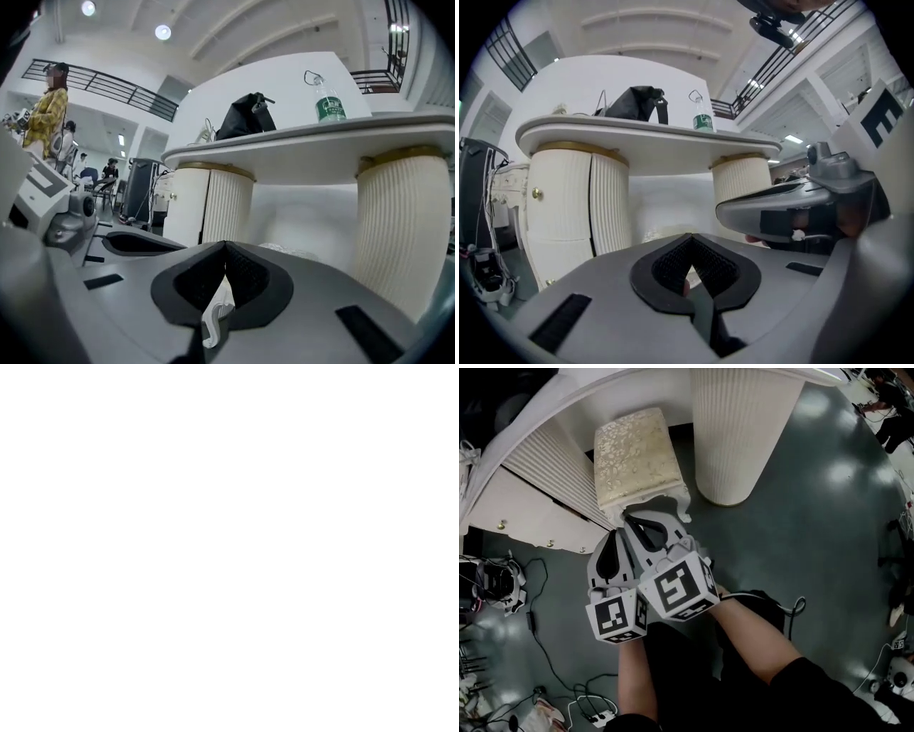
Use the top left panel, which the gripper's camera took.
### Which one's further back, the black bag seen at <243, 116> or point <149, 209>?
Point <149, 209>

### What's the depth of point <168, 216> in this frame?
0.45 m

### Estimate the distance from the camera to point <164, 216>.
1.77 m

### How far from the camera would you say point <166, 123> is?
3.34 m

